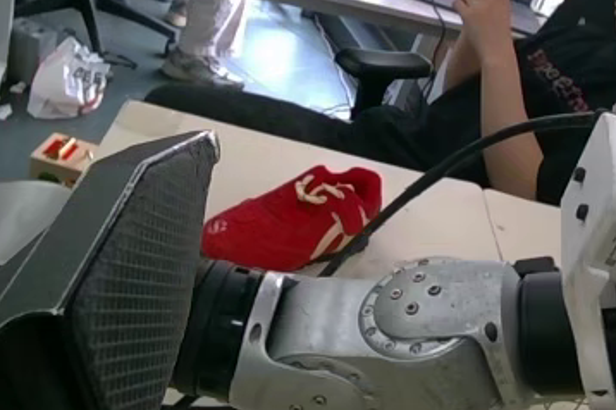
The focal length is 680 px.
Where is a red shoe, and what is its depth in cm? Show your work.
Pixel: (283, 229)
Opposite edges: (278, 189), (313, 260)
Size in the image = √((313 − 278)² + (260 − 189)²) = 79 px
Physical size ≈ 6.7 cm
Distance from the camera = focal length × physical size / size in the image = 680 × 6.7 / 79 = 57.7 cm
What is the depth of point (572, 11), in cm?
119.0
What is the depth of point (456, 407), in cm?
25.6
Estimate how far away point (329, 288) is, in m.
0.278
